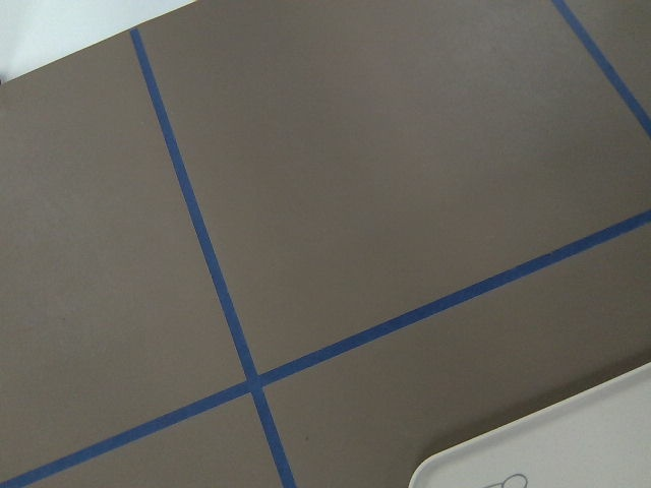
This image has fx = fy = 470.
Input: the camera and the spot at (507, 349) less than 50 cm apart?
a: No
b: Yes
Output: b
Input: Report the depth value at the spot at (530, 52).
a: 65.7 cm
b: 44.6 cm
c: 96.9 cm
d: 30.3 cm
Output: b
Input: What's the straight distance from the spot at (118, 437) over to the spot at (269, 85)?
a: 22.9 cm
b: 34.8 cm
Output: b
Input: Compare the spot at (43, 117) with the spot at (118, 437): which one is closer to the camera?
a: the spot at (43, 117)
b: the spot at (118, 437)
Output: b
Input: Between the spot at (530, 52) and the spot at (507, 349), how far is it?
a: 27.9 cm
b: 44.4 cm
c: 70.7 cm
Output: a
Input: Tell me how far it is between the spot at (160, 19) and the spot at (43, 117).
a: 16.1 cm
b: 7.4 cm
Output: a
Input: If I'm looking through this camera, how far away is the spot at (160, 19)?
a: 50.8 cm
b: 91.3 cm
Output: a
